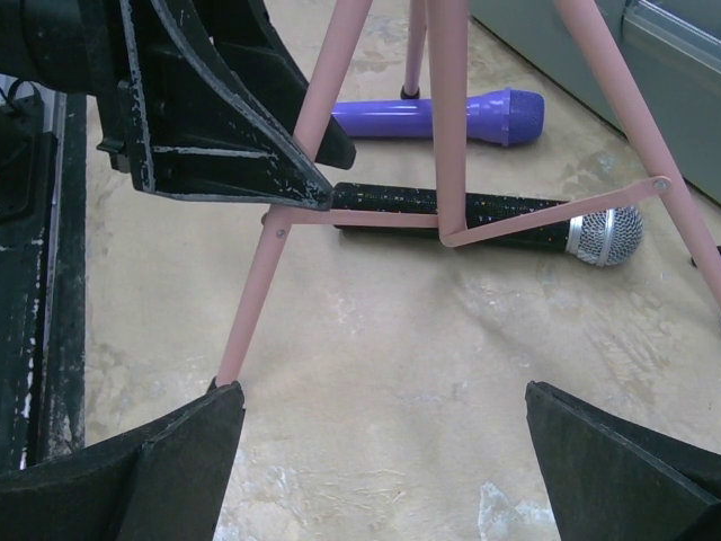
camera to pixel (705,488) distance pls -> I'd say 0.063 m.
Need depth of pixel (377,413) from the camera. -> 0.329 m from the camera.
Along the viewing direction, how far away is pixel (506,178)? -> About 0.425 m.
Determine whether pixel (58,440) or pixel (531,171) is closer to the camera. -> Pixel (58,440), it seems.
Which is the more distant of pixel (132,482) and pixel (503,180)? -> Pixel (503,180).
